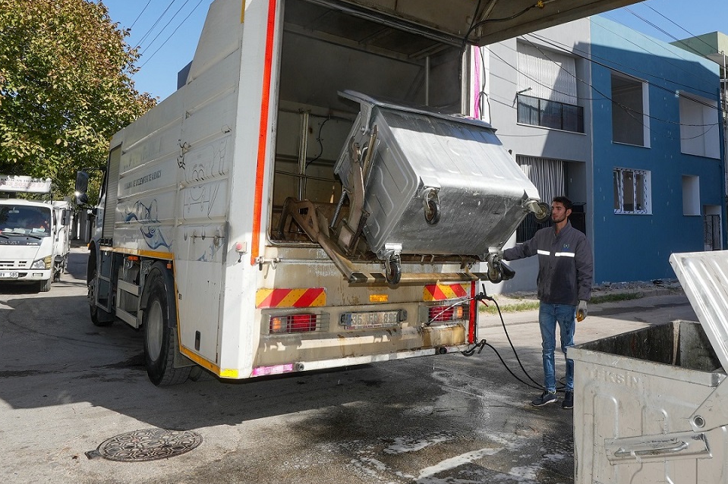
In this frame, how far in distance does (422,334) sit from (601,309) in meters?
9.35

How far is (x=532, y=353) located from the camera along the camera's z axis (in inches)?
332

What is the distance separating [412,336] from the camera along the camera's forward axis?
5.47m

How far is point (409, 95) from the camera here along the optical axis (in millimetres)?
6538

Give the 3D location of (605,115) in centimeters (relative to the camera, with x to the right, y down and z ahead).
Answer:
(739, -386, 1878)

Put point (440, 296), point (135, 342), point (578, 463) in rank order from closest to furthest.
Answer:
point (578, 463) → point (440, 296) → point (135, 342)

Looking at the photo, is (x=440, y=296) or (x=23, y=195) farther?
(x=23, y=195)

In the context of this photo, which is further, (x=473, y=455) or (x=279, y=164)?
(x=279, y=164)

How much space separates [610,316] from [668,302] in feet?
11.3

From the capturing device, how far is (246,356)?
462cm

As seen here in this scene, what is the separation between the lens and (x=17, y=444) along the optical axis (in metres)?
5.01

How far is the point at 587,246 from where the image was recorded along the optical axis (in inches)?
229

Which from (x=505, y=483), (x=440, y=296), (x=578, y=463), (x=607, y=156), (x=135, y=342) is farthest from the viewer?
(x=607, y=156)

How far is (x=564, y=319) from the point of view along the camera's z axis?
583cm

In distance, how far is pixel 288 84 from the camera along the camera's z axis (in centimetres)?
636

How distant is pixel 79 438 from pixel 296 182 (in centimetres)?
285

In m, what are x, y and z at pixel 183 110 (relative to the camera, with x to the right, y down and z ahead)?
(-1.72, -1.28, 6.23)

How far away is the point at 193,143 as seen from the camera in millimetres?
5776

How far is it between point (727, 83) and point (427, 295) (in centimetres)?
2778

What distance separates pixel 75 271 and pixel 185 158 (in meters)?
22.5

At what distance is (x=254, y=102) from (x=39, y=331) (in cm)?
770

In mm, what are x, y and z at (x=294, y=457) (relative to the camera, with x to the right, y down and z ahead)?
(-456, 1463, 4572)

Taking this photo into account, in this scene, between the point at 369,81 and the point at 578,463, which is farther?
the point at 369,81
